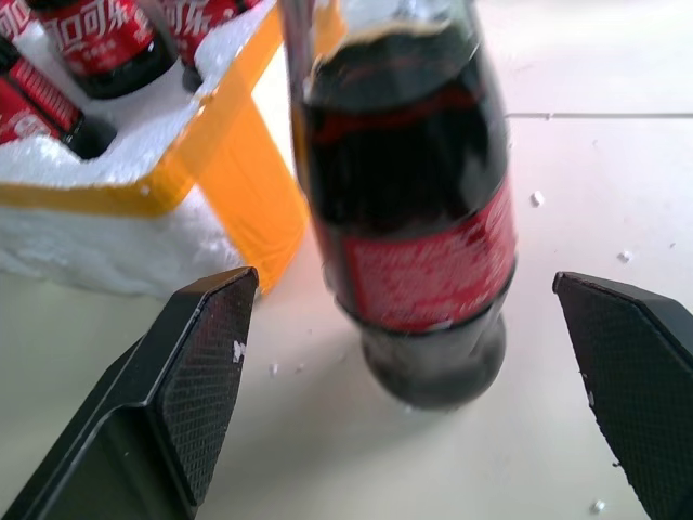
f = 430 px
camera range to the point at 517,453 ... 145 millimeters.
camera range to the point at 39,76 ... 198 millimeters.
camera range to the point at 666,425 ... 65 millimeters.
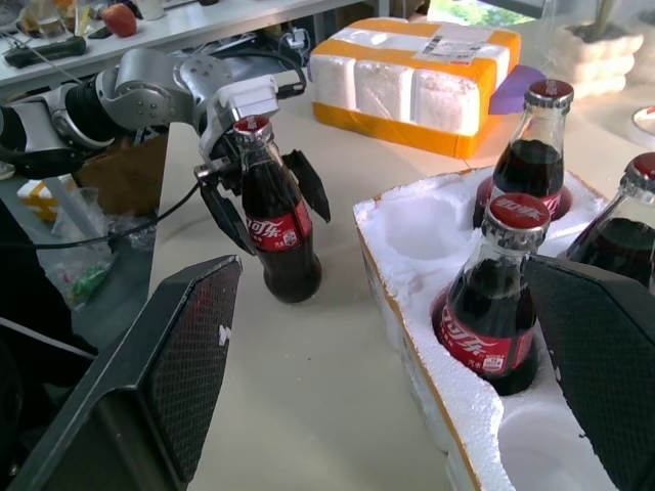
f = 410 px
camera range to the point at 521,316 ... 207 millimeters.
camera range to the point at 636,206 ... 200 millimeters.
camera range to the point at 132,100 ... 366 millimeters.
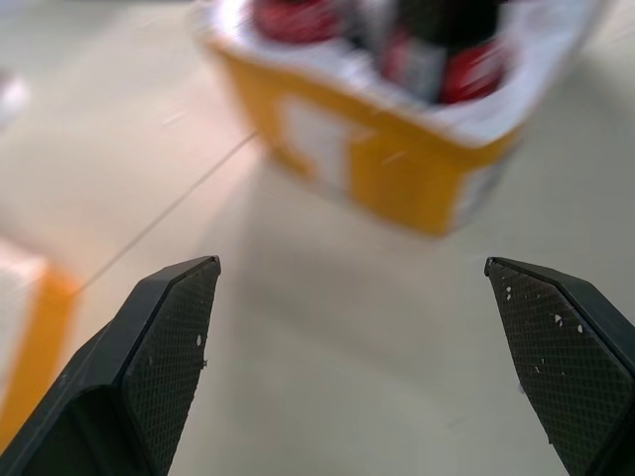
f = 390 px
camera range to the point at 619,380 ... 59 millimeters.
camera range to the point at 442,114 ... 155 millimeters.
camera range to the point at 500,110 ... 156 millimeters.
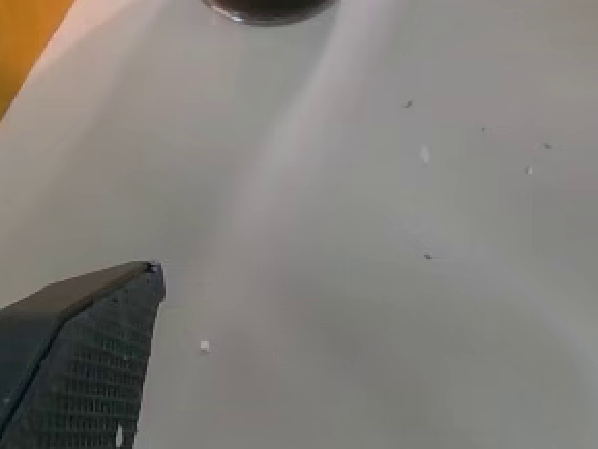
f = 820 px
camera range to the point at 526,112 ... 229 millimeters.
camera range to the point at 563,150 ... 221 millimeters.
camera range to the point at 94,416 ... 80 millimeters.
